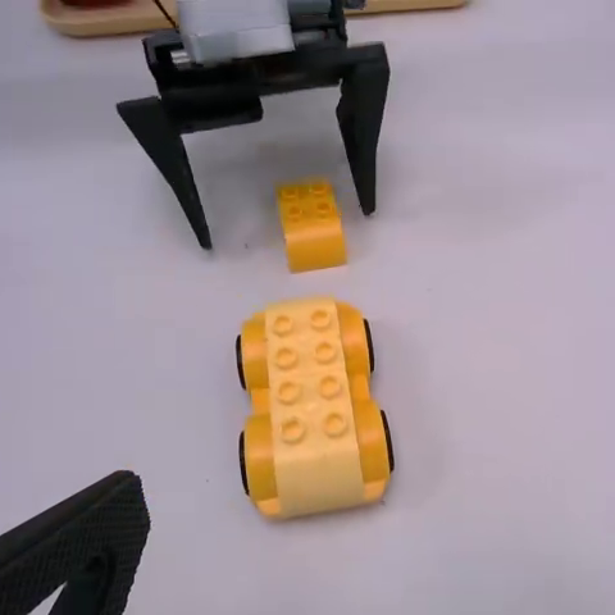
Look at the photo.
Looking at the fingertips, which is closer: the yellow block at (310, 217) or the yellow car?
The yellow car
